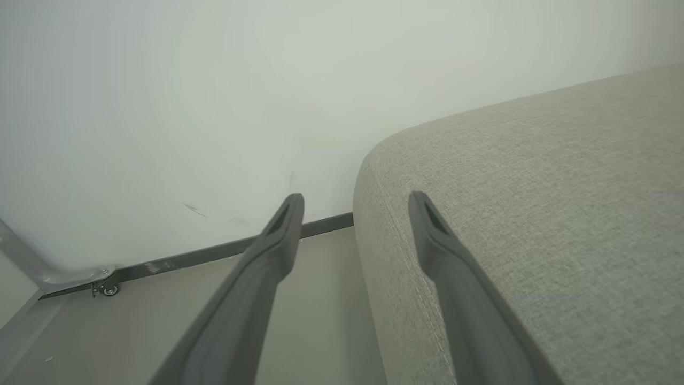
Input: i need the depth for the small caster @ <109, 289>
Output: Estimated at 73.9cm.
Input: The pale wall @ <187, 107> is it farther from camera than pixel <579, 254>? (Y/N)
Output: Y
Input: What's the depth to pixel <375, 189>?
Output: Approximately 31.0cm.
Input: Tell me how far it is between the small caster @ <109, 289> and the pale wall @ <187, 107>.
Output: My estimate is 59.1cm.
